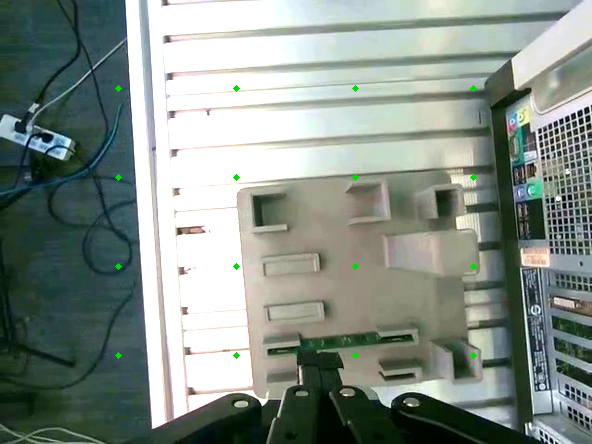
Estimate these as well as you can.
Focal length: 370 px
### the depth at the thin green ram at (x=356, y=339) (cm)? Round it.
35 cm.

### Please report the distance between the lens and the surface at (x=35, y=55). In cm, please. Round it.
120 cm.

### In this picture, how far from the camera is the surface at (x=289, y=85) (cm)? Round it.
38 cm.

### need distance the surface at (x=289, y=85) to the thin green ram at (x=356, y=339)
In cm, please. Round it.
26 cm.

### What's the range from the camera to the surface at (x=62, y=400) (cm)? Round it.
115 cm.

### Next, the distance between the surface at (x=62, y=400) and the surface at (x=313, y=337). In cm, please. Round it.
118 cm.

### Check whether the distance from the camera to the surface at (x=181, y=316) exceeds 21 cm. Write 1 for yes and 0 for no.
1

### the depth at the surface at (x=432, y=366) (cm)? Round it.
36 cm.

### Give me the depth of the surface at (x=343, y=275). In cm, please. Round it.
36 cm.

